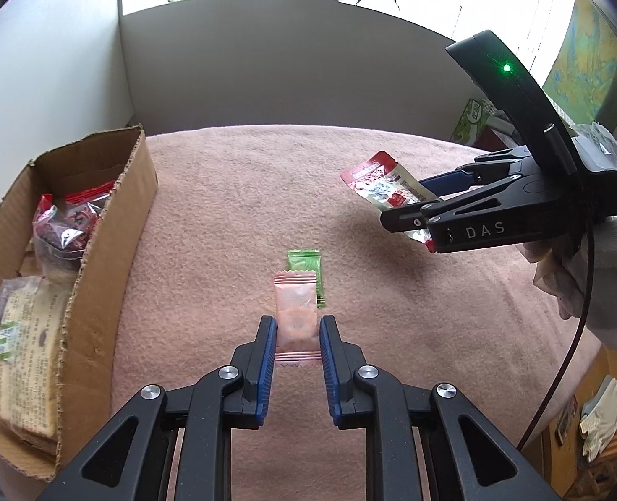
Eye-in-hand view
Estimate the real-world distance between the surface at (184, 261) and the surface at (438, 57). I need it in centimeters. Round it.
87 cm
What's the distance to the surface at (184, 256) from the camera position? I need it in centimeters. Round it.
17 cm
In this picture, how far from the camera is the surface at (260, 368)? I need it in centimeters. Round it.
8 cm
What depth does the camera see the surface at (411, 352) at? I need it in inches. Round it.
6 in
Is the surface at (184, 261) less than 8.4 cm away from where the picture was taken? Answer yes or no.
no
